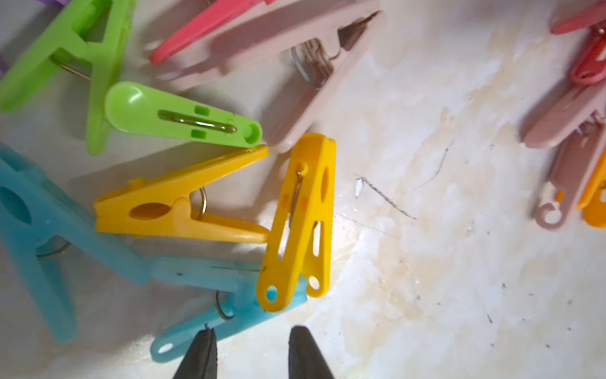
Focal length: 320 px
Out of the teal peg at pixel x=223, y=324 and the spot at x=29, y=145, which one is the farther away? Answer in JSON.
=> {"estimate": "teal peg at pixel x=223, y=324"}
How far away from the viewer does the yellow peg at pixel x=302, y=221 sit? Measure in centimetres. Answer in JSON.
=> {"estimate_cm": 10.5}
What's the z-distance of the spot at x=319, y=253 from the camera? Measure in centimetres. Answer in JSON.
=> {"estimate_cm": 11.8}
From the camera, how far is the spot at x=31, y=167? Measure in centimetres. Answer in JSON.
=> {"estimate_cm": 7.8}
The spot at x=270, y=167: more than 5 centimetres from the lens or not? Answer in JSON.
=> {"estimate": true}
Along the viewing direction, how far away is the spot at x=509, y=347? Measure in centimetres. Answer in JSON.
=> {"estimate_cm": 19.5}
